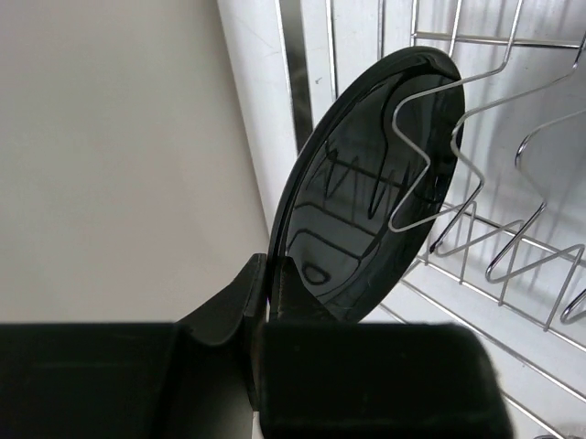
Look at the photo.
> How far back from the lens is the glossy black plate at x=366, y=201? Tell me briefly.
18.4 cm, roughly.
> What is the distance between pixel x=329, y=227 and the glossy black plate at x=366, y=201, measured point to point? Tell me briefly.
2.6 cm or so.
> Depth ordering question: pixel x=472, y=66 in front of pixel x=277, y=36 relative to the camera?
yes
> Which object, pixel x=329, y=227 or pixel x=185, y=95, has more distance to the camera? Answer in a sentence.
Pixel x=185, y=95 lies farther out.
> What depth would a depth sensor at the camera report for pixel x=97, y=123? Tell me briefly.
Estimated at 40.1 cm.
> Not the pixel distance, the real one: how far is pixel x=97, y=123 from pixel x=185, y=95? Answer in a sentence.
That's roughly 10.8 cm.
> Please report the distance between the lens and pixel x=62, y=242. Tell me briefly.
42.9 cm or so.
> What depth would a depth sensor at the camera report for pixel x=311, y=205? Tell me briefly.
Roughly 16.2 cm.
